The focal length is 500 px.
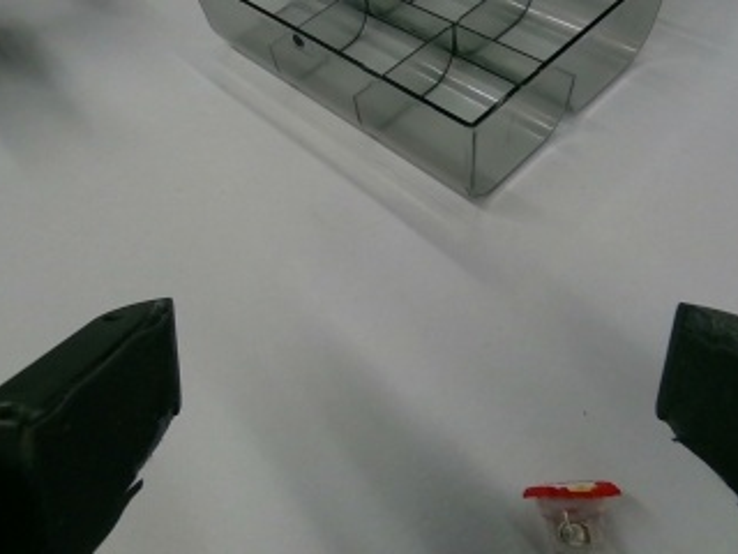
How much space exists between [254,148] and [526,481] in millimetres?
179

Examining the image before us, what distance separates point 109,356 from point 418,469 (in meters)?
0.107

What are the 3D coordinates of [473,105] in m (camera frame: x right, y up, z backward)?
(0.046, 0.076, -0.222)

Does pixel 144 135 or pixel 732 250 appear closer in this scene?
pixel 732 250

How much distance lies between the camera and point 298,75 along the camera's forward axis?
0.235m

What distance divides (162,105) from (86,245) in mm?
90

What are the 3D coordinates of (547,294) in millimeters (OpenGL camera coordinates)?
(62, -6, -173)

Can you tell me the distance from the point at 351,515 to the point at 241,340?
7.3 cm

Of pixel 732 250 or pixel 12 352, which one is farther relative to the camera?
pixel 12 352

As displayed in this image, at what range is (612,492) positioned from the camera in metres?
0.136

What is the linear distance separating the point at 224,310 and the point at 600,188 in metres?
0.152

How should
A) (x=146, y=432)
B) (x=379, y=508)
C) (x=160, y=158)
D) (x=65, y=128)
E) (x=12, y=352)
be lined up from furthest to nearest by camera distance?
(x=65, y=128) → (x=160, y=158) → (x=12, y=352) → (x=379, y=508) → (x=146, y=432)

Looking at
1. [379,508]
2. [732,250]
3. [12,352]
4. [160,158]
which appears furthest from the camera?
[160,158]

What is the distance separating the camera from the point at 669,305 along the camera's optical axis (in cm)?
16.4

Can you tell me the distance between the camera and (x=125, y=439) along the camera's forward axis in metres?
0.070

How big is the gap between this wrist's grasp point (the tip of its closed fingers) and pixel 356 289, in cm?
7.5

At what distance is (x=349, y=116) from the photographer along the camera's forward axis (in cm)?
22.5

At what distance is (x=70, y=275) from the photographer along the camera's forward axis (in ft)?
0.699

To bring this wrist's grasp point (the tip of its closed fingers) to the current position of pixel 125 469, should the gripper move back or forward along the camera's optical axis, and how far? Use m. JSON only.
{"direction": "back", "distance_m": 0.043}

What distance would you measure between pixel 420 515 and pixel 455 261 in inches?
3.42

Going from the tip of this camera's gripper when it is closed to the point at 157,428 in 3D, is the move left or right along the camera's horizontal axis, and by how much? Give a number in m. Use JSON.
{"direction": "left", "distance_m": 0.041}

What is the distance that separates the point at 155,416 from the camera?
3.02 inches

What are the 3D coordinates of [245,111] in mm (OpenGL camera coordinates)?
(-62, 82, -249)

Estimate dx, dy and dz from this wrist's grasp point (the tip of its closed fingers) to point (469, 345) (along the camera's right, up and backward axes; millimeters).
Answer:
(25, -16, -56)

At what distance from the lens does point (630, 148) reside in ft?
0.661

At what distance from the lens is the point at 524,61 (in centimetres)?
23.5
